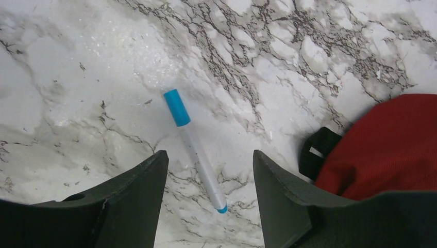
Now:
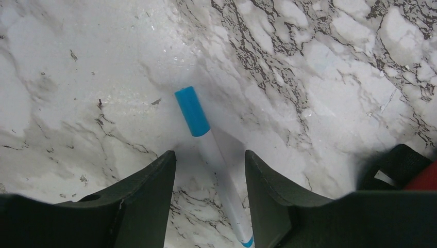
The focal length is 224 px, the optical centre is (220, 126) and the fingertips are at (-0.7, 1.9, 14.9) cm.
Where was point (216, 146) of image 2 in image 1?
[195, 134]
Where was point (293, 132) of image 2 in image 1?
[251, 121]
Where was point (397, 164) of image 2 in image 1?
[322, 141]
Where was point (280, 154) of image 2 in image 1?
[243, 138]
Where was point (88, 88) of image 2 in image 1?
[93, 92]
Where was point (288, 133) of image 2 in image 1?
[247, 122]
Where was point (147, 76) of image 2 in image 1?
[141, 82]
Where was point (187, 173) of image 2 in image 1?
[173, 157]
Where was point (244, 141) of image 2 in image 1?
[216, 129]
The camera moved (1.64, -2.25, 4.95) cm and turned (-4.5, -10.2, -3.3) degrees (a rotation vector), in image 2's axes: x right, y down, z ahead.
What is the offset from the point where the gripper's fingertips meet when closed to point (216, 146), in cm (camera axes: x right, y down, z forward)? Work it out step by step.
Same point in image 1: (195, 134)
Lens distortion: small
Without the rotation = (195, 134) rotated by (4.5, 10.2, 3.3) degrees = (235, 116)
Shift in y = 116 - 146 = -30 px
Pixels from centre = 116 - 126 = -10 px
Depth = (focal length · move down - pixels from centre · move ahead) / shift = (224 · (-2.25) - (-10) · 4.95) / (-30) = (-504 - (-49.5)) / (-30) = -454.5 / (-30) = 15.2 cm
Right of the camera = (x - centre x) · depth / focal length = (216 - 220) · 15.2 / 224 = -0.3 cm
Down from the camera = (y - centre y) · depth / focal length = (146 - 126) · 15.2 / 224 = 1.4 cm
From the fingertips = (right, down, depth) - fingertips = (-0.3, 1.4, 15.2) - (-0.7, 1.9, 14.9) = (0.4, -0.5, 0.3) cm
Between the fingers? maybe
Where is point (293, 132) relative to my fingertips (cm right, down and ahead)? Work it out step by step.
Same point in image 1: (251, 121)
Lens distortion: small
Without the rotation = (251, 121) rotated by (4.5, 10.2, 3.3) degrees = (294, 106)
Shift in y = 106 - 132 = -26 px
Pixels from centre = 106 - 126 = -20 px
Depth = (focal length · move down - pixels from centre · move ahead) / shift = (224 · (-2.25) - (-20) · 4.95) / (-26) = (-504 - (-99)) / (-26) = -405 / (-26) = 15.6 cm
Right of the camera = (x - centre x) · depth / focal length = (293 - 220) · 15.6 / 224 = 5.1 cm
Down from the camera = (y - centre y) · depth / focal length = (132 - 126) · 15.6 / 224 = 0.4 cm
From the fingertips = (right, down, depth) - fingertips = (5.1, 0.4, 15.6) - (-0.7, 1.9, 14.9) = (5.8, -1.5, 0.7) cm
Between the fingers? no
